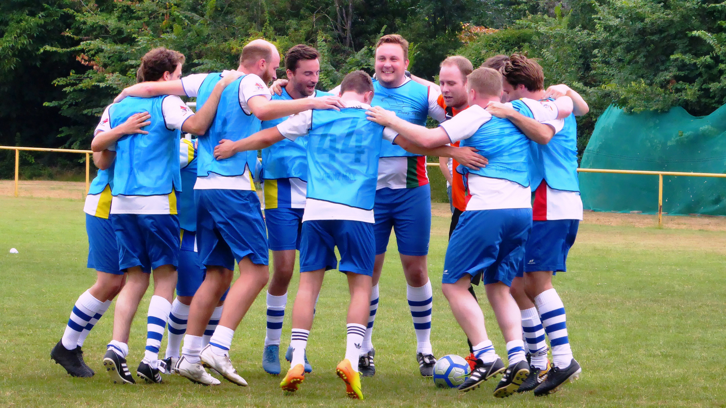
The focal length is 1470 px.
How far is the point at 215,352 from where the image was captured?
858cm

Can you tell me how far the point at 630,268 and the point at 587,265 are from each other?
2.57 ft

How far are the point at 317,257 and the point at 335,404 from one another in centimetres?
116

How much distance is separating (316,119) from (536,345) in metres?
2.17

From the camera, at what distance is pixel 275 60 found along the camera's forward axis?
32.0 feet

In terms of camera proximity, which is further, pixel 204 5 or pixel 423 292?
pixel 204 5

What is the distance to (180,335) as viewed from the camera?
10.1 metres

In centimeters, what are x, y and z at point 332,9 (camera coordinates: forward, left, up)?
(5512, 112, 728)

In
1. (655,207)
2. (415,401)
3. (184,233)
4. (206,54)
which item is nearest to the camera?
(415,401)

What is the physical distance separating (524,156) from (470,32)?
53614mm

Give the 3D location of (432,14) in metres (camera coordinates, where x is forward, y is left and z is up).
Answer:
(57.00, -2.68, 7.31)

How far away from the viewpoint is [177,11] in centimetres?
5622

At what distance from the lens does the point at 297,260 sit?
22.9 metres

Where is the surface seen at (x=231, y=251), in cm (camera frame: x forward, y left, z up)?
(929, 83, -30)

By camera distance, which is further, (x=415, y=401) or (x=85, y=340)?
(x=85, y=340)

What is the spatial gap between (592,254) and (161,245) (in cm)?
1619

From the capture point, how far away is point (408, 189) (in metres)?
10.3

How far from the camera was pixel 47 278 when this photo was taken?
17.1m

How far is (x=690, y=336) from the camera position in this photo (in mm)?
12375

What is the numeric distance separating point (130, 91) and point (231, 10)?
47986mm

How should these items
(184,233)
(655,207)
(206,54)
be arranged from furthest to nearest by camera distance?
(206,54), (655,207), (184,233)

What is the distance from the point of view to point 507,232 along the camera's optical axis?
8.53m
